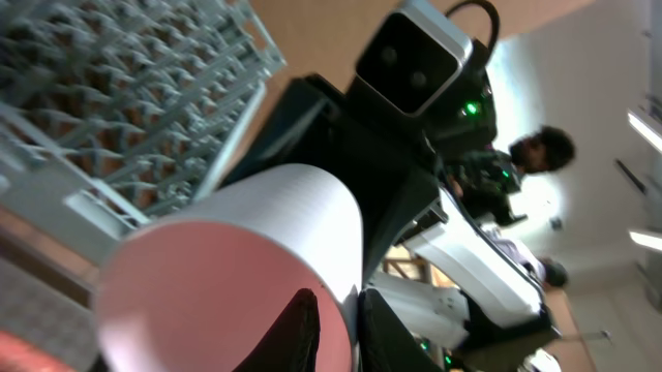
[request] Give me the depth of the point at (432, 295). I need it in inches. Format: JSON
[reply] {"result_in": 16.5}
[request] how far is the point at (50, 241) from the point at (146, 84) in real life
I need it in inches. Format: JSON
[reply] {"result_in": 9.4}
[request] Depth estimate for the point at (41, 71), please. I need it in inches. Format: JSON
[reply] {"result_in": 13.4}
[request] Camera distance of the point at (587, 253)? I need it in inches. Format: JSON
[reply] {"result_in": 173.5}
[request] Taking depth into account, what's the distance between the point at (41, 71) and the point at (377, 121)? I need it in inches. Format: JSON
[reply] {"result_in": 14.4}
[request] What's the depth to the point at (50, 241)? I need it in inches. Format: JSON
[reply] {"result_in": 12.6}
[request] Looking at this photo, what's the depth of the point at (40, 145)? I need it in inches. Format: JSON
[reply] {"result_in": 9.9}
